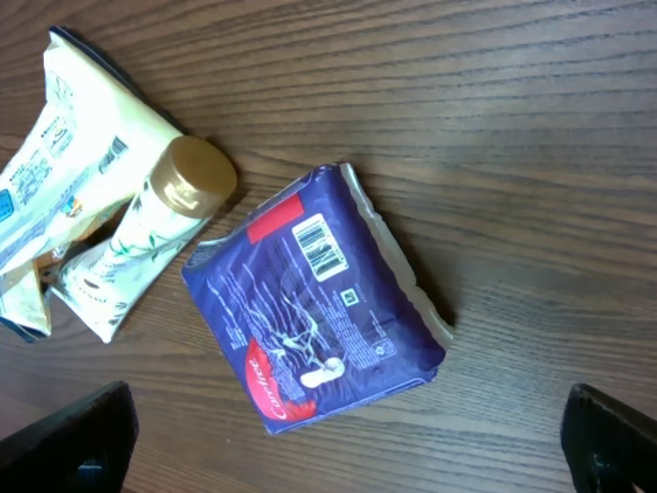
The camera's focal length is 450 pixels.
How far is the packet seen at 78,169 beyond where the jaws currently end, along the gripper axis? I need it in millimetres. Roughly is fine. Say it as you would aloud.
two hundred thirty-three millimetres

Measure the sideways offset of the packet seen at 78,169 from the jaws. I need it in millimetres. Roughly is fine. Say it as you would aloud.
one hundred ninety-one millimetres to the left

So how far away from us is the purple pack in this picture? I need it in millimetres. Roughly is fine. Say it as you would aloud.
two hundred forty millimetres

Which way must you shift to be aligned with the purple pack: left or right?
left

